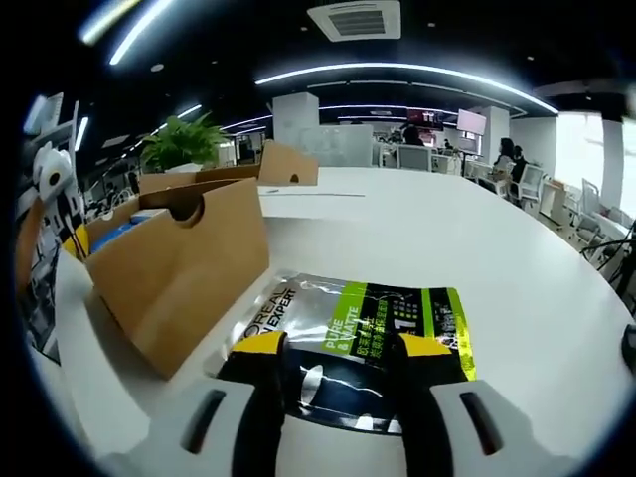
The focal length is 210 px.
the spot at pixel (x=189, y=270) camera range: 10.7 centimeters.
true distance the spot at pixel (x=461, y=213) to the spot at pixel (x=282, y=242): 32.5 centimeters.
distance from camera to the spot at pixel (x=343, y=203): 39.9 centimeters.
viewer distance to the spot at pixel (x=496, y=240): 23.9 centimeters.
